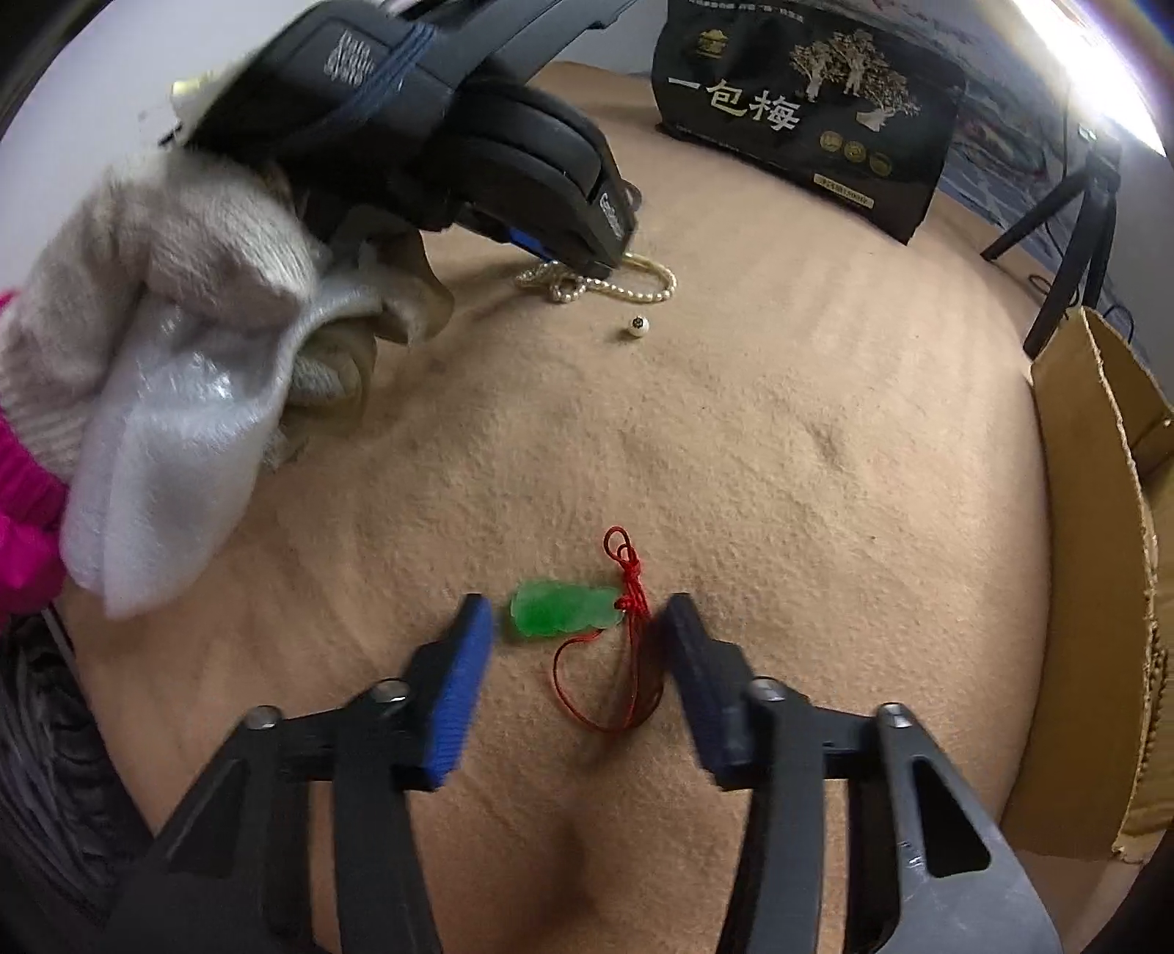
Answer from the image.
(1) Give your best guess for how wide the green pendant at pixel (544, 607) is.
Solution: Around 0.6 inches
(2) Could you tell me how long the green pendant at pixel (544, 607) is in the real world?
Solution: Around 1.2 inches
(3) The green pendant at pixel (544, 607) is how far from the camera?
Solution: Around 4.8 inches
